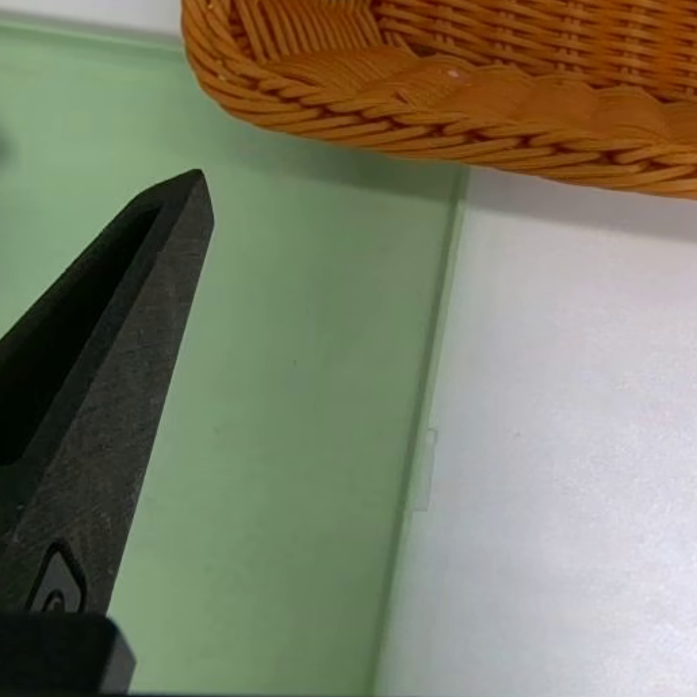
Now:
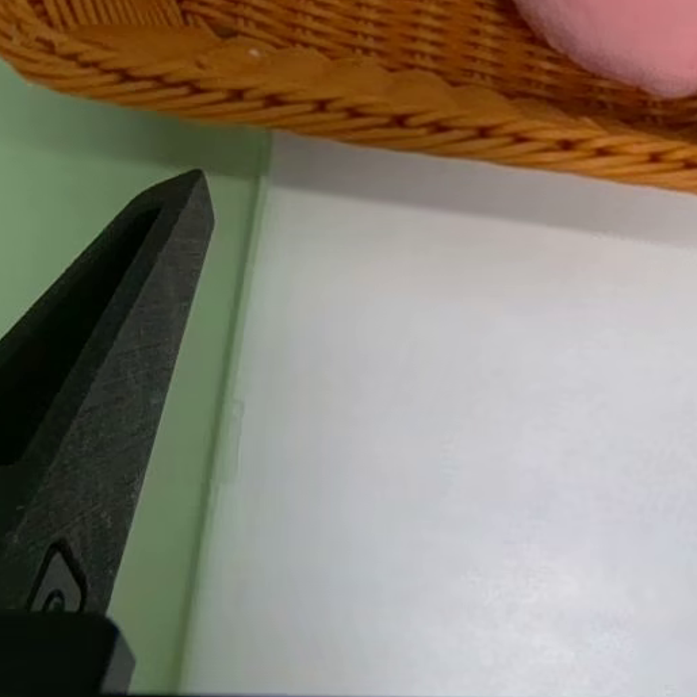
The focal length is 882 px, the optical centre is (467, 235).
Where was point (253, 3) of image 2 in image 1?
[452, 18]
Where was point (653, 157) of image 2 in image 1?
out of view
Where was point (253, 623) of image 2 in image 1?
[443, 652]
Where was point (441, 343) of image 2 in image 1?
[643, 377]
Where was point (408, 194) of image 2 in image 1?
[610, 217]
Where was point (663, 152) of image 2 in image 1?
out of view
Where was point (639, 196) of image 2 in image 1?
out of view
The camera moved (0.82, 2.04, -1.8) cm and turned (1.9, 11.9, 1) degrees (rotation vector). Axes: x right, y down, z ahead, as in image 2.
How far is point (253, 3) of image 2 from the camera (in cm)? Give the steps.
In image 1: (452, 18)
Lens distortion: small
Corrected for the turn = (452, 18) rotated by (-1.9, -11.9, -1) degrees = (263, 46)
Disparity in y = 46 - 3 = 43 px
Pixels from centre = 46 - 235 = -189 px
Depth = (focal length * move down - pixels from centre * move ahead) / disparity = (882 * 2.04 - (-189) * (-1.8)) / 43 = (1799.28 - 340.2) / 43 = 1459.08 / 43 = 33.9 cm
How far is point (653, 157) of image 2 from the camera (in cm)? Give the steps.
In image 1: out of view, so can't triangulate
Estimated depth ~ 27.1 cm
